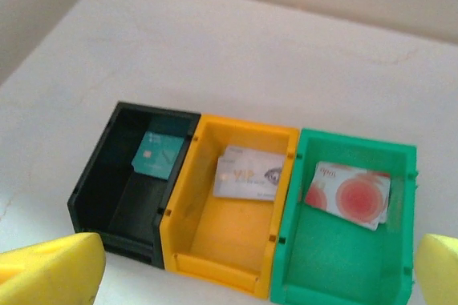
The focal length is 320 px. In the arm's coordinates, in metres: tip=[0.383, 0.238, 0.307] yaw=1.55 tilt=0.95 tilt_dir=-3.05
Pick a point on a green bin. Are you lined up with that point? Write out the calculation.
Green bin: at (337, 298)
Spot straight below the gripper: (293, 284)
Gap right in the image: about 0.040 m
Gap up in the image: about -0.011 m
Image right, in the arm's axes = (cos(yaw), sin(yaw)) = (cos(1.55), sin(1.55)) = (0.021, 1.000)
Image up, in the arm's axes = (-sin(yaw), cos(yaw)) = (-1.000, 0.021)
Move = gap right * image right + gap up * image up = 0.040 * (0.021, 1.000) + (-0.011) * (-1.000, 0.021) = (0.012, 0.040) m
Goal = tip + move = (0.383, 0.238) + (0.012, 0.040) = (0.395, 0.278) m
Distance to move = sqrt(0.012^2 + 0.040^2) = 0.042 m
Lined up (within 0.02 m)? 0.042 >= 0.02, so no
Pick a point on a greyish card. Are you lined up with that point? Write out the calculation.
Greyish card: at (249, 174)
Spot straight below the gripper: (293, 284)
Gap right in the image: about -0.053 m
Gap up in the image: about 0.131 m
Image right, in the arm's axes = (cos(yaw), sin(yaw)) = (cos(1.55), sin(1.55)) = (0.021, 1.000)
Image up, in the arm's axes = (-sin(yaw), cos(yaw)) = (-1.000, 0.021)
Move = gap right * image right + gap up * image up = -0.053 * (0.021, 1.000) + 0.131 * (-1.000, 0.021) = (-0.132, -0.050) m
Goal = tip + move = (0.383, 0.238) + (-0.132, -0.050) = (0.251, 0.188) m
Distance to move = sqrt((-0.132)^2 + (-0.050)^2) = 0.141 m
Lined up (within 0.02 m)? 0.141 >= 0.02, so no
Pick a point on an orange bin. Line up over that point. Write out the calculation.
Orange bin: at (224, 266)
Spot straight below the gripper: (293, 284)
Gap right in the image: about -0.072 m
Gap up in the image: about 0.018 m
Image right, in the arm's axes = (cos(yaw), sin(yaw)) = (cos(1.55), sin(1.55)) = (0.021, 1.000)
Image up, in the arm's axes = (-sin(yaw), cos(yaw)) = (-1.000, 0.021)
Move = gap right * image right + gap up * image up = -0.072 * (0.021, 1.000) + 0.018 * (-1.000, 0.021) = (-0.020, -0.072) m
Goal = tip + move = (0.383, 0.238) + (-0.020, -0.072) = (0.363, 0.166) m
Distance to move = sqrt((-0.020)^2 + (-0.072)^2) = 0.075 m
Lined up before moving (within 0.02 m)? 0.075 >= 0.02, so no
